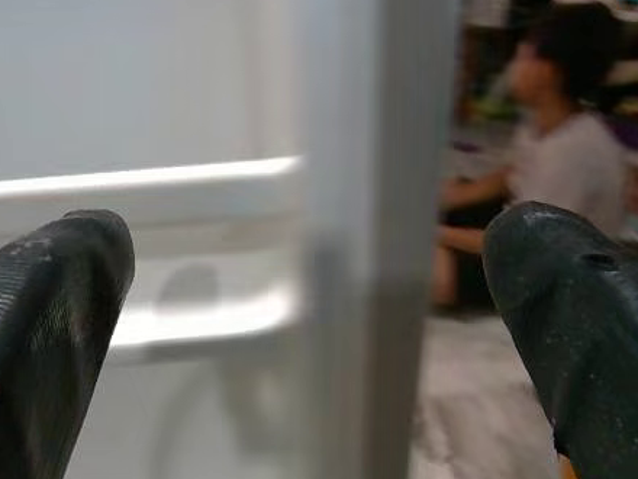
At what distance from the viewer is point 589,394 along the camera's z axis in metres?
0.078

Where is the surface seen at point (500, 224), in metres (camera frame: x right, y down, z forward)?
(0.031, -0.003, 0.104)

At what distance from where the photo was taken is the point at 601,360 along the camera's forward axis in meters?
0.075

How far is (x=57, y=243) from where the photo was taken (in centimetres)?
7.6

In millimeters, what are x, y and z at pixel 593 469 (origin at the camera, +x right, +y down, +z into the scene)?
(34, 29, 78)

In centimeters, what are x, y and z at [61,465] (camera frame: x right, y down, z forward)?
(-3.3, 2.9, 7.5)

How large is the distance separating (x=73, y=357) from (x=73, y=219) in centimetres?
2.3

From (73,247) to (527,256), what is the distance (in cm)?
6.6

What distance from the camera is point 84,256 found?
0.080 meters

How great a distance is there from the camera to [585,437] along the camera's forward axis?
80 millimetres

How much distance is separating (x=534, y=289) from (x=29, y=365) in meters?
0.069

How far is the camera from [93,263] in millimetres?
82

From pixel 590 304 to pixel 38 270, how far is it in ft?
0.222

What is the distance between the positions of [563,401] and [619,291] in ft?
0.062

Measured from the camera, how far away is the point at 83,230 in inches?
3.32

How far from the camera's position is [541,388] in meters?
0.091

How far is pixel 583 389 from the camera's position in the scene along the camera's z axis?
0.260 feet
